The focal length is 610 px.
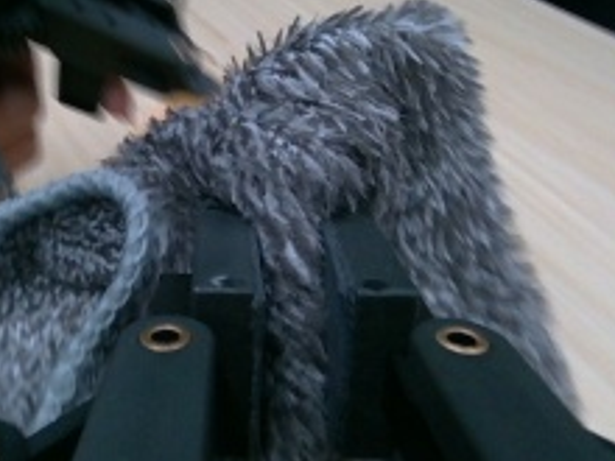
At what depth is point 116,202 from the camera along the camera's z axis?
0.304 ft

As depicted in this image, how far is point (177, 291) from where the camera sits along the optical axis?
3.23 inches

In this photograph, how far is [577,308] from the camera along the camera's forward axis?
302 mm

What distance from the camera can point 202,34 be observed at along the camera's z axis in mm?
454

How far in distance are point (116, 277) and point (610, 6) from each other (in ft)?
5.361

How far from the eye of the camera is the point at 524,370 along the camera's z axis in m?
0.067

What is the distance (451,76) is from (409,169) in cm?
1.6

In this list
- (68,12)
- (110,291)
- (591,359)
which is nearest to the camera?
(110,291)

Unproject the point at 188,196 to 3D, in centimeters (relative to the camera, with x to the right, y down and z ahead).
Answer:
(-1.8, -0.5, 9.1)

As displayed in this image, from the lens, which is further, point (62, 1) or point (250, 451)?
point (62, 1)

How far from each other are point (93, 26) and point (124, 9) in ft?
0.048

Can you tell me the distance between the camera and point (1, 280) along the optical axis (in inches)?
3.73

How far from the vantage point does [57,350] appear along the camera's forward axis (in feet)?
0.291

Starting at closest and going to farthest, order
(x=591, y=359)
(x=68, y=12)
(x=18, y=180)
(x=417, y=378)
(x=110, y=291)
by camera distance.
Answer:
(x=417, y=378)
(x=110, y=291)
(x=68, y=12)
(x=591, y=359)
(x=18, y=180)

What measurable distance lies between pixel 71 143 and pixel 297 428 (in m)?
0.295

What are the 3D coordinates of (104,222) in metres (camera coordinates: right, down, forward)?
(-0.033, -0.001, 0.094)

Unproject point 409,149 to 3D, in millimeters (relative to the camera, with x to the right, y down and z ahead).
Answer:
(16, -13, 101)

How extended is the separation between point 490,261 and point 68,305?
6.9cm

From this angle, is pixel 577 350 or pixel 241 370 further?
pixel 577 350

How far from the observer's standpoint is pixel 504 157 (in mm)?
385

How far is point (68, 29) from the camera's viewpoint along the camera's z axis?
171mm

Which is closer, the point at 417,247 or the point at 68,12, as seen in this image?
the point at 417,247

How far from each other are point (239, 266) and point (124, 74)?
4.97 inches
